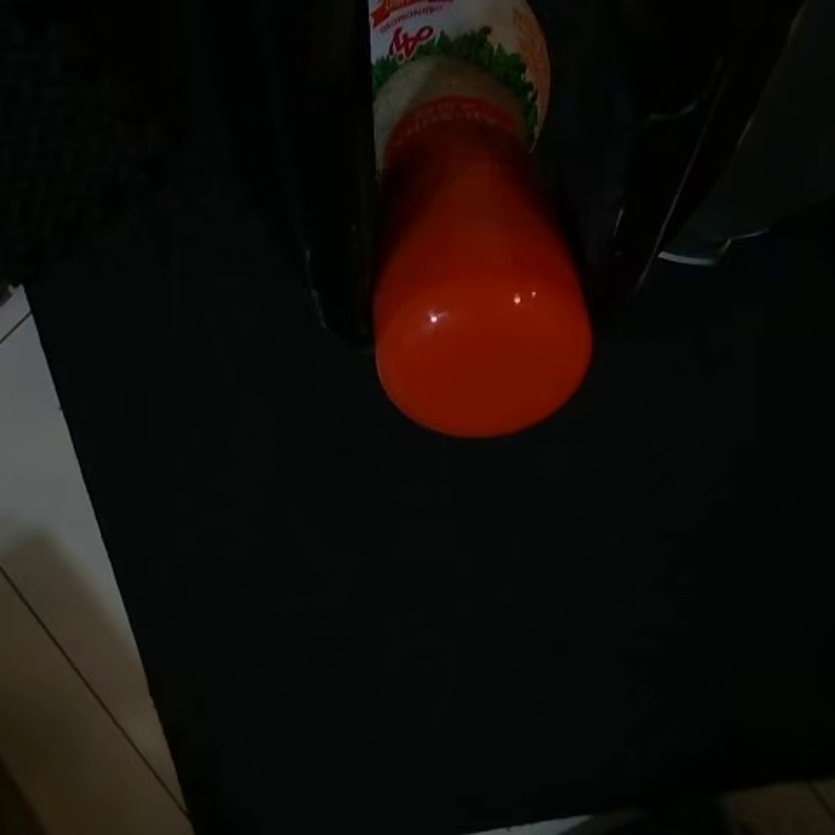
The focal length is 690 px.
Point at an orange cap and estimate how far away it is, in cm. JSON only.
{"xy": [479, 308], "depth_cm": 7.0}
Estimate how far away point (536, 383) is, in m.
0.079
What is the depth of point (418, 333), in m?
0.073
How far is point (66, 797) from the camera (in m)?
0.805
